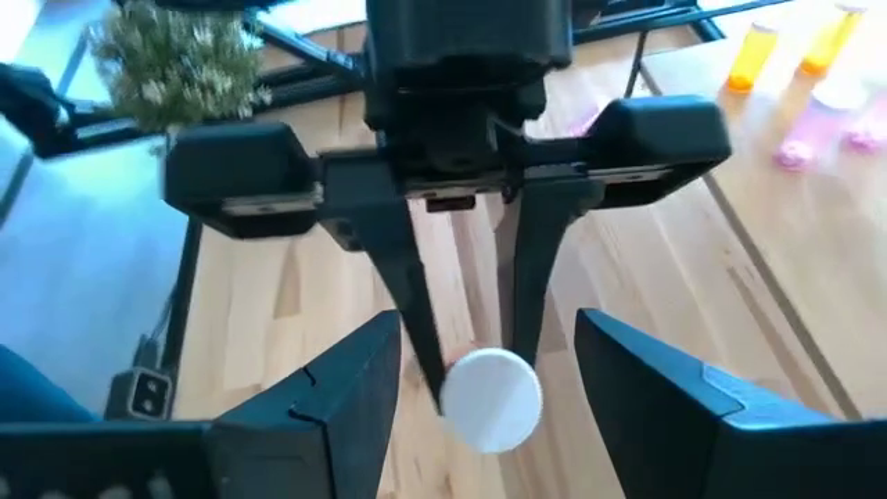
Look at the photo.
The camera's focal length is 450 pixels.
If the camera were rotated 180 degrees about its viewing axis, would the pink bottle @ (839, 94) appear to the left of the gripper?
1) no
2) yes
2) yes
If you removed whichever of the pink bottle @ (839, 94) or the white cap @ (491, 390) is further right in the image, which would remain?
1) the white cap
2) the pink bottle
1) the white cap
